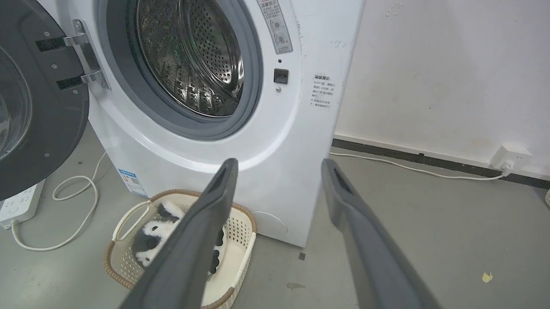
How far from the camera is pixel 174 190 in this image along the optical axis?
1.877 feet

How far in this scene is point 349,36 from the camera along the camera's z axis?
26.9 centimetres

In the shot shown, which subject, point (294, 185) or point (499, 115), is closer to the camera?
point (294, 185)

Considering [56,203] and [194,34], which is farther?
[56,203]

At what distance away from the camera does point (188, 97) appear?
532 mm

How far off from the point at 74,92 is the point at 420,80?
96.5 cm

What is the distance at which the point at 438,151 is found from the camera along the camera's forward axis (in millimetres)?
816

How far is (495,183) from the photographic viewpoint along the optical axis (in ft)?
2.680

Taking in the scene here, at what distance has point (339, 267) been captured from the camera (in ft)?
1.946

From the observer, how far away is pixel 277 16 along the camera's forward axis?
29.6 centimetres

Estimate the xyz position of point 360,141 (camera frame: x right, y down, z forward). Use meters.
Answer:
(0.362, -0.113, 0.897)

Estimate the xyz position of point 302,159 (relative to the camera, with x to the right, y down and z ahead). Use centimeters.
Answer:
(5.2, -1.8, 40.6)

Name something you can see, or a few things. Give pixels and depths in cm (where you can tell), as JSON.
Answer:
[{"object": "power strip", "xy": [16, 205]}, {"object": "toy", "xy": [154, 233], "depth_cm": 49.9}]

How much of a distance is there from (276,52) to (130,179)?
1.974 ft

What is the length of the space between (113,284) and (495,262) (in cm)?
108.6

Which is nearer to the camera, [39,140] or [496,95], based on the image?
[39,140]

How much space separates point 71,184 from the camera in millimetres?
792

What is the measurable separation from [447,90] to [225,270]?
906 millimetres
